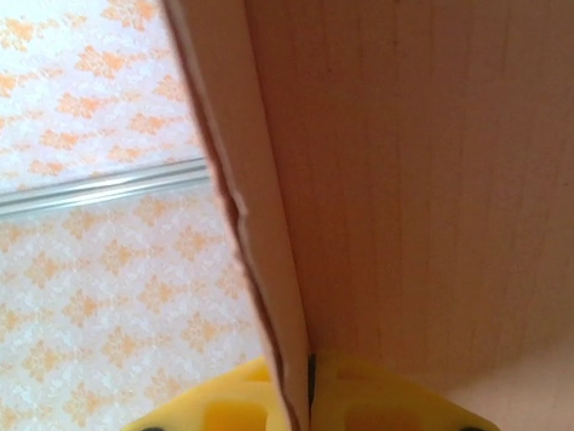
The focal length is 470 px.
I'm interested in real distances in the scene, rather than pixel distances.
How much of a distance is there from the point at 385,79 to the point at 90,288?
78.7 cm

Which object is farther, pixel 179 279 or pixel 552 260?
pixel 179 279

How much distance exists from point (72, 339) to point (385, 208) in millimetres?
779

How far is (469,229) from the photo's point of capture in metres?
0.08

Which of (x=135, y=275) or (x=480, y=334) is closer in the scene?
(x=480, y=334)

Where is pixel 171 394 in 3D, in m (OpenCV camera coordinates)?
(-0.168, 0.261, 0.711)

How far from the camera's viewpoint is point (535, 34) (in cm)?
6.3

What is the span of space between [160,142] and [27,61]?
236 mm

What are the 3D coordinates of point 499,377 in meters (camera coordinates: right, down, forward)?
(0.047, 0.036, 0.104)

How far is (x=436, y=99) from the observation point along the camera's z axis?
0.223 ft

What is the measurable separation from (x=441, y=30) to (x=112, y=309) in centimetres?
77.4

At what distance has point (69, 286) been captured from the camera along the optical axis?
2.542ft

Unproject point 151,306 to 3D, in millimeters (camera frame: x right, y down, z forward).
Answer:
(-209, 142, 753)

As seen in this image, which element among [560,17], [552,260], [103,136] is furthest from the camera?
[103,136]

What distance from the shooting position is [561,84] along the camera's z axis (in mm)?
67

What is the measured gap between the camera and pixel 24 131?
2.081ft

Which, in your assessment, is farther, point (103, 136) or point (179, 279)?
point (179, 279)

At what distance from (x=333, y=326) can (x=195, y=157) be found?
2.374 ft

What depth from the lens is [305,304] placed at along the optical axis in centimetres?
8.7

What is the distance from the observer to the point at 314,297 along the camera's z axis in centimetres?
8.7

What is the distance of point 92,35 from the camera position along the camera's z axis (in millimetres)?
487

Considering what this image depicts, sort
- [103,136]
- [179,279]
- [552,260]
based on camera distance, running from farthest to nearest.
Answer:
1. [179,279]
2. [103,136]
3. [552,260]

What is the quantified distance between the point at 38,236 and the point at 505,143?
0.86 meters
